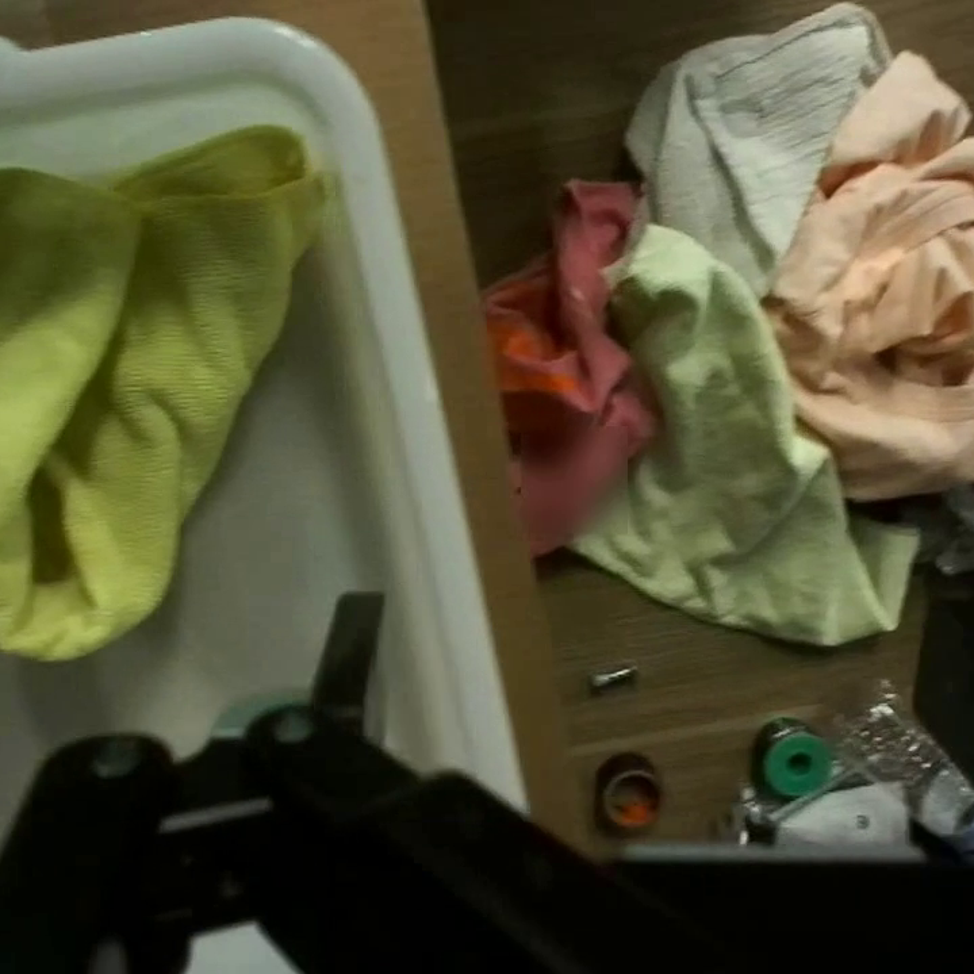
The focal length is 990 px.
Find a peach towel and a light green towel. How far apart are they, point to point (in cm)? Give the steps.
Peach towel: at (934, 271), depth ≈ 59.7 cm
Light green towel: at (723, 433), depth ≈ 62.1 cm
Difference across the image ≈ 15.4 cm
Depth difference = 62.1 − 59.7 = 2.4 cm
Distance = √(difference across the image² + depth difference²) = √(15.4² + 2.4²) = 15.6 cm
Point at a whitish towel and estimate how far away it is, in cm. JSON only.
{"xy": [750, 148], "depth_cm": 59.5}
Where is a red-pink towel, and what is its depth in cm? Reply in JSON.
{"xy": [594, 323], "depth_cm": 60.5}
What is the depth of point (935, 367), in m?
0.62
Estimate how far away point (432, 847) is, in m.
0.09
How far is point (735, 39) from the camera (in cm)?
60.0
